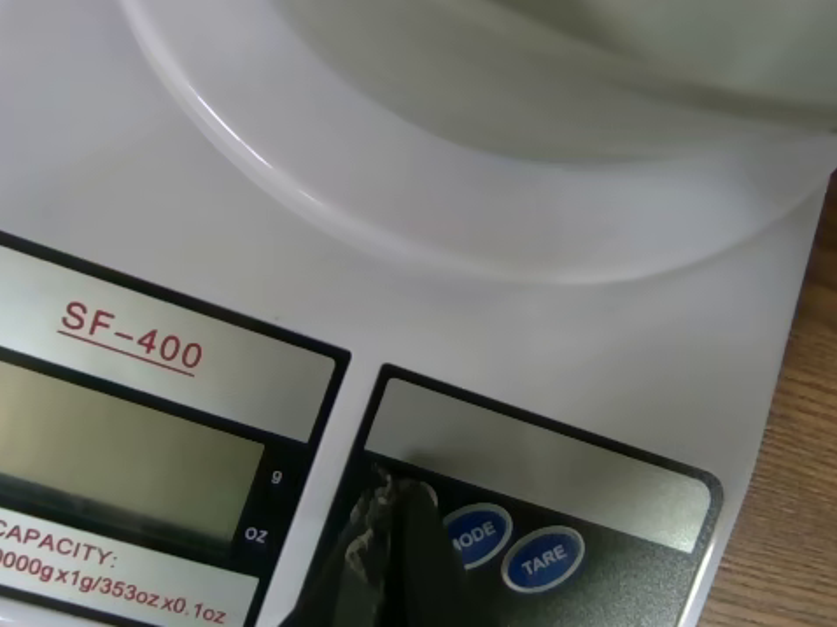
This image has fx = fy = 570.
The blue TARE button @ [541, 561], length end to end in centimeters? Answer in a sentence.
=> In real life, the blue TARE button @ [541, 561] is about 1.6 centimeters long.
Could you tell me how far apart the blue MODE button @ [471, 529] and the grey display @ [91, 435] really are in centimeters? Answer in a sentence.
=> The estimated distance from the grey display to the blue MODE button @ [471, 529] is 6.6 centimeters.
